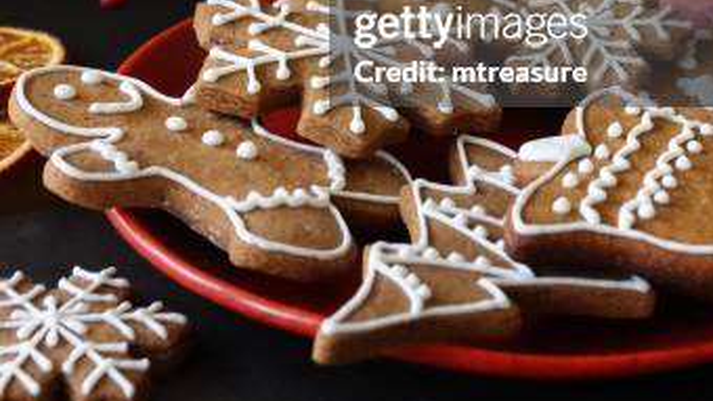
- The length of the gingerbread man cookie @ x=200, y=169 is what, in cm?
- Around 9.6 cm, longest side.
